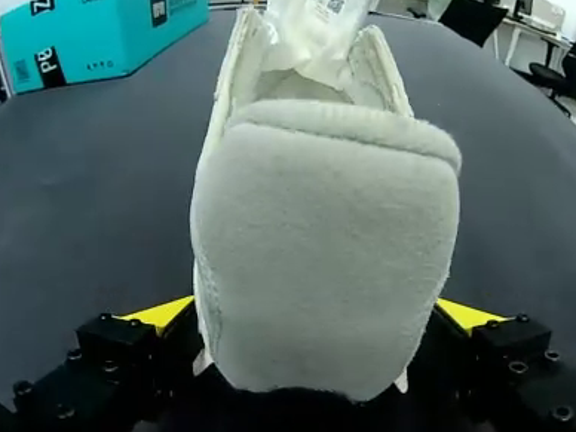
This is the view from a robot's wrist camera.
In this photo, of point (555,95) and point (273,3), the more distant one is point (555,95).
The camera is separated from point (518,305) by 5.5 inches.
When point (533,51) and point (489,67) are compared by camera distance, the farther is point (533,51).
Taking depth into account, point (555,95) and point (533,51) are 37.1 inches apart.
Checking point (248,208) against point (570,192), the farther from the camera turns out to be point (570,192).
